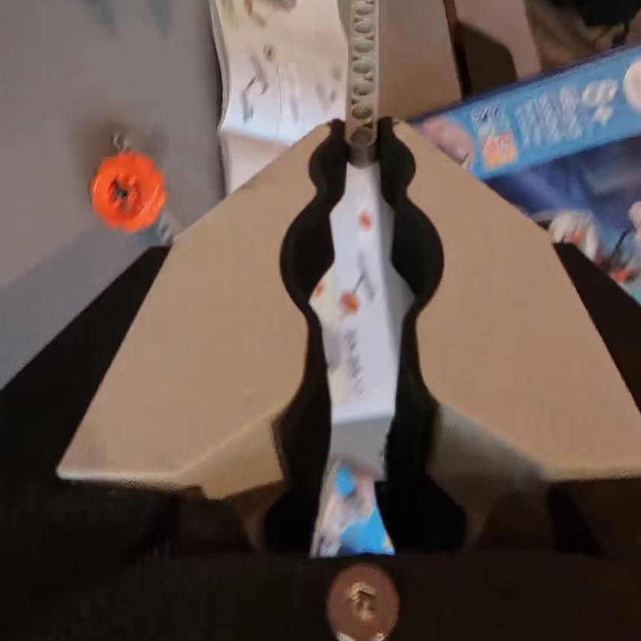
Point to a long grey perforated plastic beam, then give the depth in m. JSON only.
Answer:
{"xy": [363, 51], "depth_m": 0.145}

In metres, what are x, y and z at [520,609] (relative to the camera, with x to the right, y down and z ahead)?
(0.017, 0.022, 0.055)

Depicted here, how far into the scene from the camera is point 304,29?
44.0 cm

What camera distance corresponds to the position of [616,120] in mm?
372

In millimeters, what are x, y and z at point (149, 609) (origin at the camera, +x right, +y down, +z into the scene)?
(-13, 22, 58)

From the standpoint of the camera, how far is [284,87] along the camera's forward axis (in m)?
0.40

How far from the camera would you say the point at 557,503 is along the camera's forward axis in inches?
2.61

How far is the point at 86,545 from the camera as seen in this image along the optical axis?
6.7 centimetres

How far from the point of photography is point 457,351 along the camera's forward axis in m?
0.08

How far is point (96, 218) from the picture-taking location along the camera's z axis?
1.076 feet

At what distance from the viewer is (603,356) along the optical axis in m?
0.08
